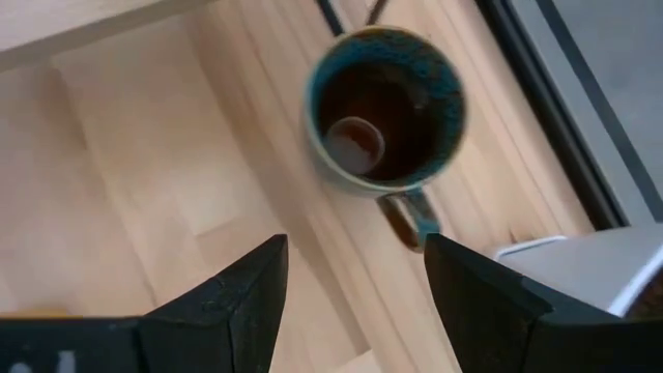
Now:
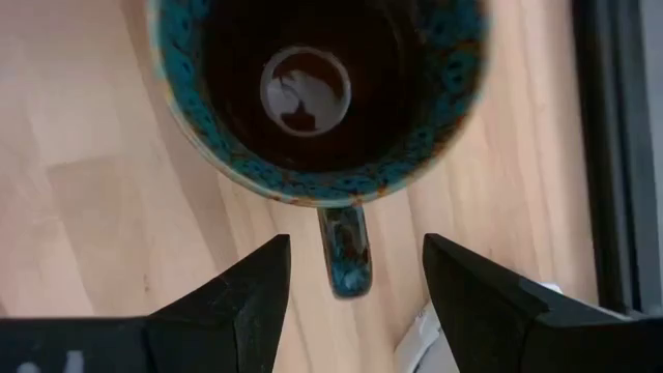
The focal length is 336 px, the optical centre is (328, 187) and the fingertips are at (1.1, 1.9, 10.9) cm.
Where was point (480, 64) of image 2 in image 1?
[464, 101]
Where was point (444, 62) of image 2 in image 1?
[444, 106]
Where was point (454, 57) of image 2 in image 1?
[448, 102]
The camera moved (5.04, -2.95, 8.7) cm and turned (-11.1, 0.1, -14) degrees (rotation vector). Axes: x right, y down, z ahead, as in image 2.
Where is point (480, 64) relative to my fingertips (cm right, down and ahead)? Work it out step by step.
In image 1: (464, 101)
Lens distortion: small, but the parallax is too slight for a reliable depth
Depth by eye ≈ 10.5 cm
Right of the camera = (x - centre x) * depth / focal length = (480 - 328) * 10.5 / 336 = 4.8 cm
Down from the camera = (y - centre y) * depth / focal length = (64 - 187) * 10.5 / 336 = -3.8 cm
Offset = (right, down, depth) - fingertips = (4.8, -3.8, 10.5) - (1.1, 1.9, 10.9) = (3.7, -5.7, -0.4) cm
Between the fingers? no
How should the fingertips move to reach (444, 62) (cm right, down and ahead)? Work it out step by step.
In image 1: (444, 106)
Lens distortion: small
Without the rotation = (444, 106) rotated by (11.1, -0.1, 14) degrees = (476, 67)
Disparity in x = 476 - 444 = 32 px
Pixels from centre = 476 - 328 = 148 px
Depth = (focal length * move right - pixels from centre * move ahead) / disparity = (336 * 5.04 - 148 * 8.7) / 32 = (1693.44 - 1287.6) / 32 = 405.84 / 32 = 12.7 cm
Right of the camera = (x - centre x) * depth / focal length = (444 - 328) * 12.7 / 336 = 4.4 cm
Down from the camera = (y - centre y) * depth / focal length = (62 - 187) * 12.7 / 336 = -4.7 cm
Offset = (right, down, depth) - fingertips = (4.4, -4.7, 12.7) - (1.1, 1.9, 10.9) = (3.3, -6.6, 1.8) cm
Between the fingers? no
